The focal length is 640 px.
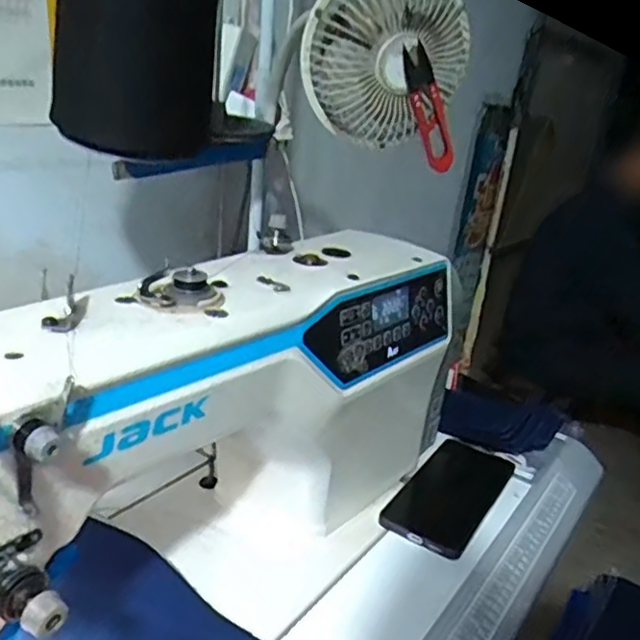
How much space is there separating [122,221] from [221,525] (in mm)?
504

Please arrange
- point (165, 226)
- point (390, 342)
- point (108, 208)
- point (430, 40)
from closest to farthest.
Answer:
1. point (430, 40)
2. point (390, 342)
3. point (108, 208)
4. point (165, 226)

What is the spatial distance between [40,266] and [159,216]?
0.677 ft

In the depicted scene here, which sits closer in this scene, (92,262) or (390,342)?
(390,342)

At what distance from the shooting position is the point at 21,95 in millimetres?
732

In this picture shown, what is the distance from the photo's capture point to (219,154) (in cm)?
62.5

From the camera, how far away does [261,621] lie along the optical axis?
0.518 metres

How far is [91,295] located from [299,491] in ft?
0.899

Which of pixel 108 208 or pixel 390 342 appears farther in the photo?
pixel 108 208

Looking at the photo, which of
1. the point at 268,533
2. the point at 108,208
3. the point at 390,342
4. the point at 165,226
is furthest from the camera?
the point at 165,226

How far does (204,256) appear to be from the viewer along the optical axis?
1032 millimetres

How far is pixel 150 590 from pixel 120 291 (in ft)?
0.704

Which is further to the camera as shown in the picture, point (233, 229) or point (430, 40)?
point (233, 229)

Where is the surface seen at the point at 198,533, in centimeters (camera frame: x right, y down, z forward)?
(-10.1, 17.7, 53.2)

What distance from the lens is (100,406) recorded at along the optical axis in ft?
1.010

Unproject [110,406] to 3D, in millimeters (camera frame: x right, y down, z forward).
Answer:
(-102, 42, 312)

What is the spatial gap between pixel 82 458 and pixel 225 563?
0.257 metres

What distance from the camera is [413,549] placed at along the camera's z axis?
1.770ft

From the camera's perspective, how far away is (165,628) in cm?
42.2

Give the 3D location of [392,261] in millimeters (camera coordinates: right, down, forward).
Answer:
(60, -48, 533)

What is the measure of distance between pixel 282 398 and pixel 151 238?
2.015 feet

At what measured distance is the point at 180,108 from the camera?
1.922 ft

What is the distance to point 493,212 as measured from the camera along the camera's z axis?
77.37 inches
